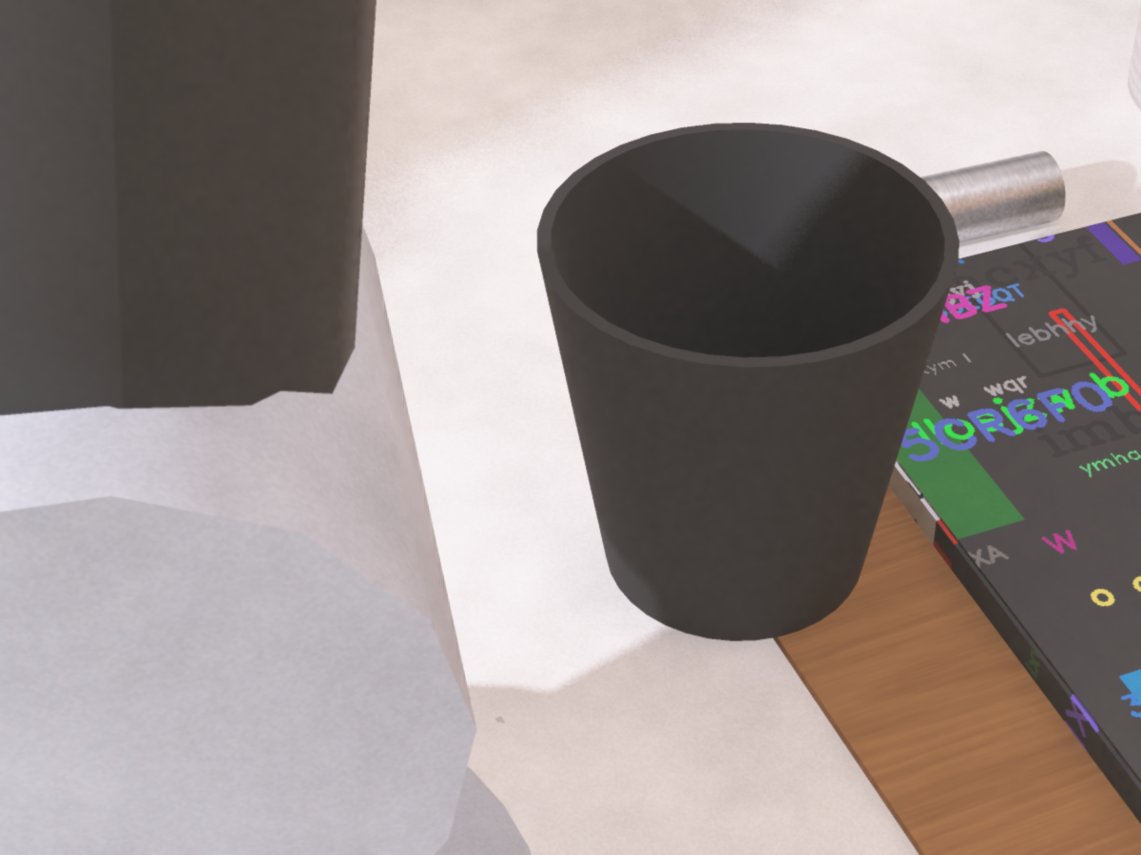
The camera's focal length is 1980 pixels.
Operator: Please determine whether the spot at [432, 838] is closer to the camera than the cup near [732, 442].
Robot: Yes
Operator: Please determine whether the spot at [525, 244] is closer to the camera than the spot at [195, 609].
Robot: No
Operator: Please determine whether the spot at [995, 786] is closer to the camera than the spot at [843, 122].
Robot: Yes
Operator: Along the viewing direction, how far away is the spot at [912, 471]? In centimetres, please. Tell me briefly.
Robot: About 48.3 cm from the camera.
